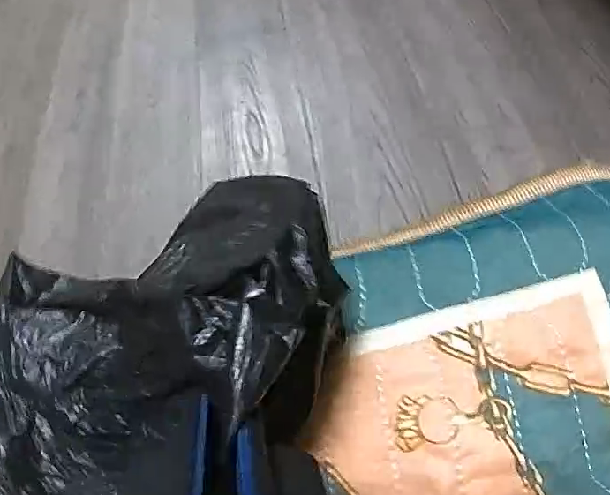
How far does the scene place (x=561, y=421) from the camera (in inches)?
5.44

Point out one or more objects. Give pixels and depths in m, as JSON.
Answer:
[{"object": "crumpled black plastic bag", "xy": [122, 338], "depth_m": 0.117}]

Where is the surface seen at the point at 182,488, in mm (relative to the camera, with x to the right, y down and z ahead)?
(-19, 39, 80)

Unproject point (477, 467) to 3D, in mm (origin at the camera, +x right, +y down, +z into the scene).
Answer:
(51, 61, 140)

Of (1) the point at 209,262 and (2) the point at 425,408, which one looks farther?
(2) the point at 425,408

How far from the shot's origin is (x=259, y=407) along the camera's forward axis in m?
0.11

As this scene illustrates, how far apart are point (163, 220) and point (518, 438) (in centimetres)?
44.8

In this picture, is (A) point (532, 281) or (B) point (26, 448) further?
(A) point (532, 281)

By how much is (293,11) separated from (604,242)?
0.57 meters

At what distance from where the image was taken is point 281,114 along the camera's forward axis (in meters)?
0.56

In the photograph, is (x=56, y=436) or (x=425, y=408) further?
(x=425, y=408)

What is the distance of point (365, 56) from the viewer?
22.09 inches

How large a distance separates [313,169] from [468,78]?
0.603 ft

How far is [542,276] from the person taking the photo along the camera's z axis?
0.522ft

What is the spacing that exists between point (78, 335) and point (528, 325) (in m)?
0.13

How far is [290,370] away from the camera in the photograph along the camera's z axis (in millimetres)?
123

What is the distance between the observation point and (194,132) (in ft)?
1.90

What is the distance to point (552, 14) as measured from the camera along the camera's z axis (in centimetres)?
52.2
